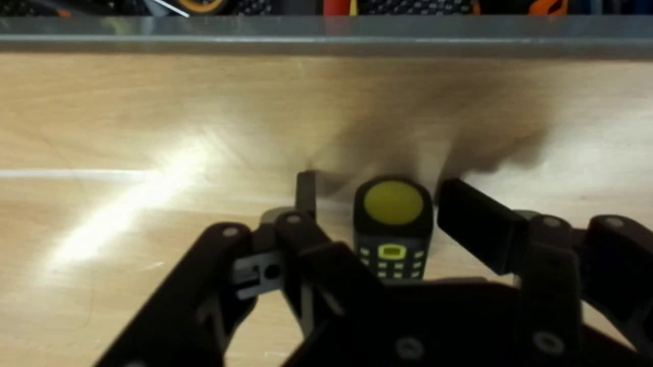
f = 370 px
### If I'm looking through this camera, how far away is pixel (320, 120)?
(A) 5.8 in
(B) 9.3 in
(A)

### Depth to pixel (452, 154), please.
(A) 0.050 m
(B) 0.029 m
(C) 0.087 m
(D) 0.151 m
(D)

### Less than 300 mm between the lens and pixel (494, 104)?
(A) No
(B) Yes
(B)

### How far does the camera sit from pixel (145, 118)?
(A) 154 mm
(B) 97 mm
(A)

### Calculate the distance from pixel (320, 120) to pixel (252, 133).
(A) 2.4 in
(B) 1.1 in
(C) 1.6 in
(B)

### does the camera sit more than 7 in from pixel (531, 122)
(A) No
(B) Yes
(A)

